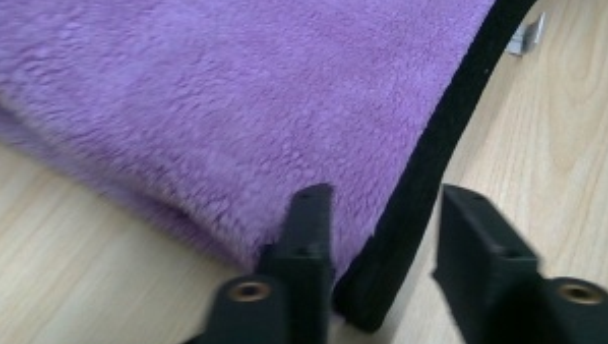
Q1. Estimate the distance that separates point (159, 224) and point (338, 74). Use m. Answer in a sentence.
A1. The distance from point (159, 224) to point (338, 74) is 0.072 m.

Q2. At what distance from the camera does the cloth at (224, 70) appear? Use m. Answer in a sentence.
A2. In this image, the depth of the cloth at (224, 70) is roughly 0.140 m.

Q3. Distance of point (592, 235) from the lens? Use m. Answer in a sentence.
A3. The distance from the camera to point (592, 235) comes out to 0.144 m.

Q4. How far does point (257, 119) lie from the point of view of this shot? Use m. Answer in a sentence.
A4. Point (257, 119) has a depth from the camera of 0.126 m.

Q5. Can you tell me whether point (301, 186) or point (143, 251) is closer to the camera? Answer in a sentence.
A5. Comparing how far point (301, 186) and point (143, 251) are from the camera, the nearer is point (301, 186).

